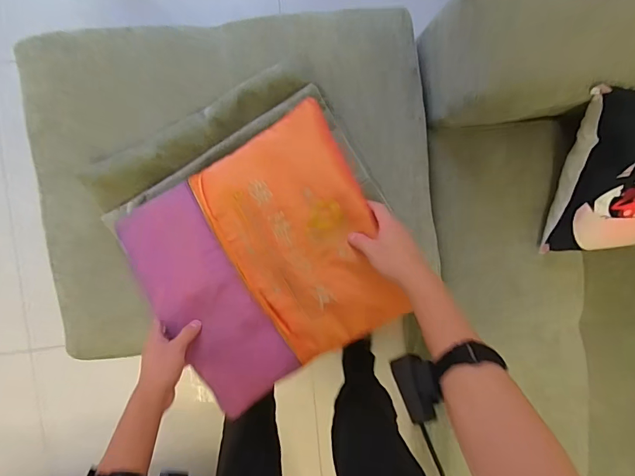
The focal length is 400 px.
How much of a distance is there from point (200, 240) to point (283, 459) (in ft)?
2.776

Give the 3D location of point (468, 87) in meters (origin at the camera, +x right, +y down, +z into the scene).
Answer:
(0.264, -0.263, 0.704)

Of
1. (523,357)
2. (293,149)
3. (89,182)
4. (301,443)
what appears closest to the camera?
(293,149)

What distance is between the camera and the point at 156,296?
568 mm

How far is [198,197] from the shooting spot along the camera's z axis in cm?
59.9

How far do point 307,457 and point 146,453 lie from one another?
2.783 feet

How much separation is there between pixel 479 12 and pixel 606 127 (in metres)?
0.300

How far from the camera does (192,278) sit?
58.0cm

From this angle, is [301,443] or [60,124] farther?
[301,443]

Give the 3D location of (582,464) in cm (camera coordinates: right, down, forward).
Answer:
(59.9, 51.3, 91.0)

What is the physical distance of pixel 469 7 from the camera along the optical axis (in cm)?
66.7

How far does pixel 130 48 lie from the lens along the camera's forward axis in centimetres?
74.0

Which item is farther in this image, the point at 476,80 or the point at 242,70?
the point at 242,70

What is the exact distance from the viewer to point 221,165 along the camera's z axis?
609 millimetres

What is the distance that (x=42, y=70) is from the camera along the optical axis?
27.40 inches

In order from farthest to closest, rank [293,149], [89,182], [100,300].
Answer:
[100,300] → [89,182] → [293,149]

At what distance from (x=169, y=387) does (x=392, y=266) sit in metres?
0.315

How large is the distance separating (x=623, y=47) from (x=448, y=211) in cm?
40.9

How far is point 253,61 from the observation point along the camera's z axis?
779mm

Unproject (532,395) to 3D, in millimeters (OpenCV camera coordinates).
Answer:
(488, 357, 914)

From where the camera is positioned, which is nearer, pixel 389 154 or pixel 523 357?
pixel 389 154

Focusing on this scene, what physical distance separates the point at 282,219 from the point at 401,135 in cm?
37.1

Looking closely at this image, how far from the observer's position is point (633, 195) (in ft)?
2.344
